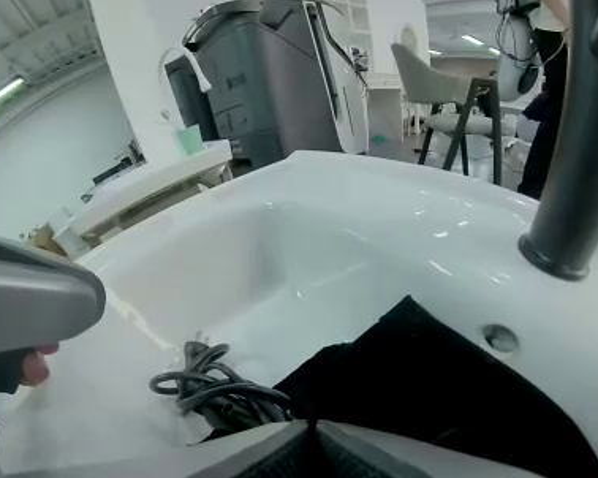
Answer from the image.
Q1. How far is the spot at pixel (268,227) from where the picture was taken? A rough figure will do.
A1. around 25 cm

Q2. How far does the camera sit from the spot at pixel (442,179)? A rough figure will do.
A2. around 19 cm

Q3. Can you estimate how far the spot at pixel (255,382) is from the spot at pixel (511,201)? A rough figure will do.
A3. around 26 cm

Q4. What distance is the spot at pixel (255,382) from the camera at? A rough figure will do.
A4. around 18 cm

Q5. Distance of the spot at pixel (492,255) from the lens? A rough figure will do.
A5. around 11 cm

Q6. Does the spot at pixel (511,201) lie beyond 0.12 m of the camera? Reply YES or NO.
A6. YES

